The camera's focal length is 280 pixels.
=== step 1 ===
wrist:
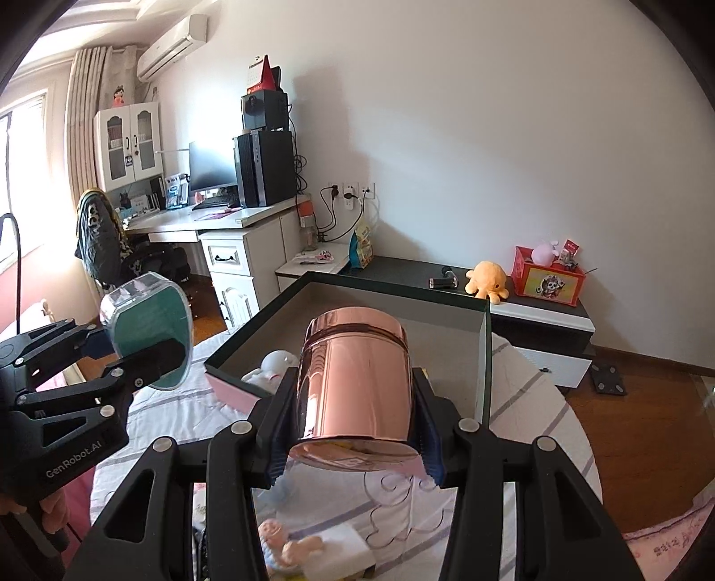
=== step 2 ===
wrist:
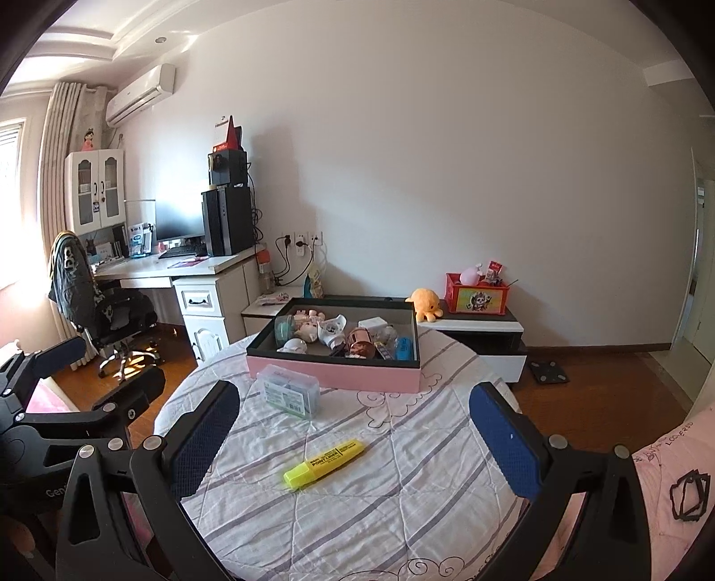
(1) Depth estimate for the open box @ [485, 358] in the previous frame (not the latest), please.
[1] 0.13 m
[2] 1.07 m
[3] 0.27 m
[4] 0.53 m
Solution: [3] 0.27 m
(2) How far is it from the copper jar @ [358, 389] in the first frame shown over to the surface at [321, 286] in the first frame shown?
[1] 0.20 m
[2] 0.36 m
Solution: [2] 0.36 m
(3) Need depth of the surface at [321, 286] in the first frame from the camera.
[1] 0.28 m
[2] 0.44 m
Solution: [2] 0.44 m
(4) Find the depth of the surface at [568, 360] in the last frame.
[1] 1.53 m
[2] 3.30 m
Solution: [1] 1.53 m
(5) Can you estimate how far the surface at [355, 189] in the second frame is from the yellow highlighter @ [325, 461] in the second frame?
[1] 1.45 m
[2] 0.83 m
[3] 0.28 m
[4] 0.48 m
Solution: [1] 1.45 m
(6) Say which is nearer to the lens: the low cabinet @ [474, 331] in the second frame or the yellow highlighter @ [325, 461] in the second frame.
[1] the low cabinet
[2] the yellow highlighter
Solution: [2] the yellow highlighter
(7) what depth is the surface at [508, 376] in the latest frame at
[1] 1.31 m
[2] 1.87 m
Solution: [1] 1.31 m
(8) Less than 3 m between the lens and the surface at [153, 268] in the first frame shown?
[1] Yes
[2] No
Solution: [1] Yes
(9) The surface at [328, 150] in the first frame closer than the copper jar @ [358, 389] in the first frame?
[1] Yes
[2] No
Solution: [2] No
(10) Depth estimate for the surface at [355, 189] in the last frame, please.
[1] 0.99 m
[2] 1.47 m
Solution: [2] 1.47 m
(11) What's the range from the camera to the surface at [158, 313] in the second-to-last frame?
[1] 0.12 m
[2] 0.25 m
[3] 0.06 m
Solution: [1] 0.12 m
